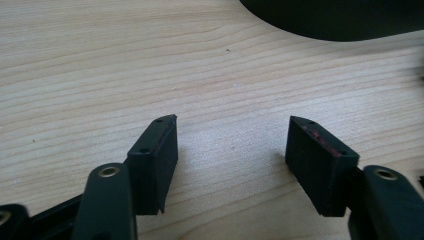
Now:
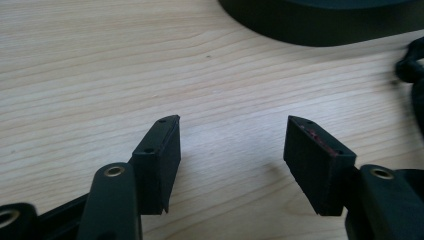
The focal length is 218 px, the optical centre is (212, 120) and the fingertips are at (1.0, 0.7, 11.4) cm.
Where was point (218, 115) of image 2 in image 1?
[239, 109]
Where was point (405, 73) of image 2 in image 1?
out of view
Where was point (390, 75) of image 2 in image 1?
[420, 71]
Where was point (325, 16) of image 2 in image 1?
[351, 8]
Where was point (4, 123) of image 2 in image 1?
[25, 113]
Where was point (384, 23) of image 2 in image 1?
[414, 16]
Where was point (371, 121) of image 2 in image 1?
[401, 118]
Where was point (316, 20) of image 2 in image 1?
[341, 13]
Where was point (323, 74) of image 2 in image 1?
[348, 69]
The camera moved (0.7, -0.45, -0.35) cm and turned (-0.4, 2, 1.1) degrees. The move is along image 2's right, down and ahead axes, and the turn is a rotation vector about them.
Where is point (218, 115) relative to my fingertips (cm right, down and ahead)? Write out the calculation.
Same point in image 1: (239, 109)
Lens distortion: small
Corrected for the turn = (239, 109) rotated by (0.4, -2, -1.1) degrees = (231, 107)
Parallax in x = 231 - 218 = 13 px
Pixels from centre = 231 - 212 = 19 px
Depth = (focal length * move right - pixels from centre * move ahead) / parallax = (218 * 0.7 - 19 * (-0.35)) / 13 = (152.6 - (-6.65)) / 13 = 159.25 / 13 = 12.2 cm
Right of the camera = (x - centre x) * depth / focal length = (218 - 212) * 12.2 / 218 = 0.3 cm
Down from the camera = (y - centre y) * depth / focal length = (115 - 120) * 12.2 / 218 = -0.3 cm
From the fingertips = (right, down, depth) - fingertips = (0.3, -0.3, 12.2) - (1.0, 0.7, 11.4) = (-0.7, -1.0, 0.8) cm
Between the fingers? maybe
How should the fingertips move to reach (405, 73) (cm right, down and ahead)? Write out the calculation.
Same point in image 1: out of view, so can't triangulate
Estimated depth ≈ 13.2 cm
Right of the camera = (x - centre x) * depth / focal length = (405 - 212) * 13.2 / 218 = 11.7 cm
Down from the camera = (y - centre y) * depth / focal length = (73 - 120) * 13.2 / 218 = -2.8 cm
From the fingertips = (right, down, depth) - fingertips = (11.7, -2.8, 13.2) - (1.0, 0.7, 11.4) = (10.7, -3.5, 1.8) cm
Between the fingers? no
